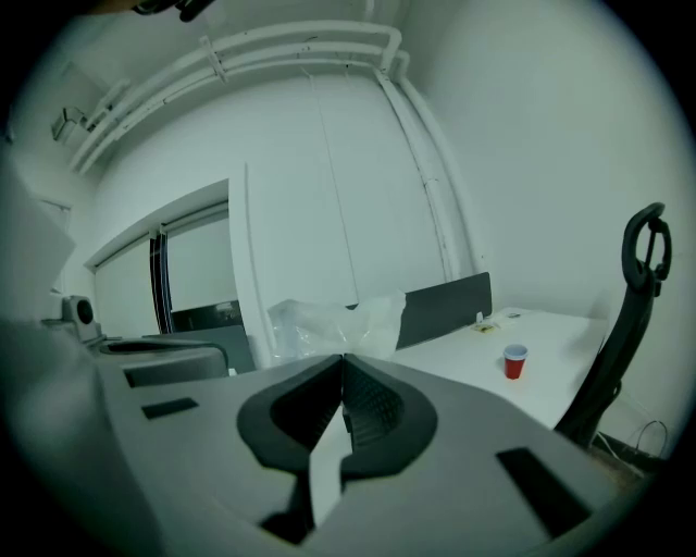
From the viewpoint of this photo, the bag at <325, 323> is 5 inches away.
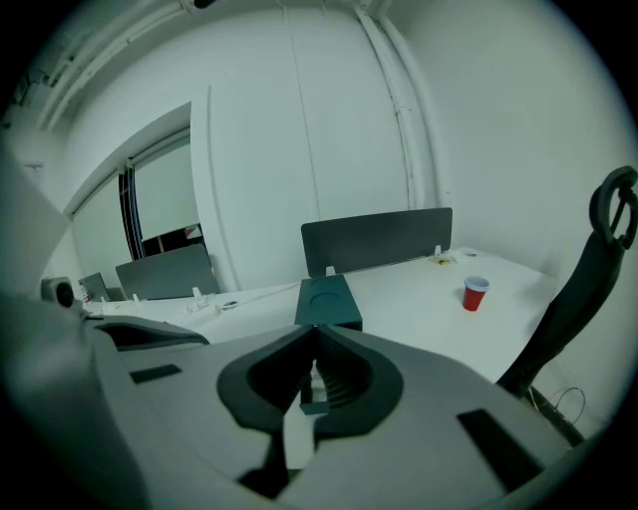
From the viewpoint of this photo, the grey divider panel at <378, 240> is 25 inches away.
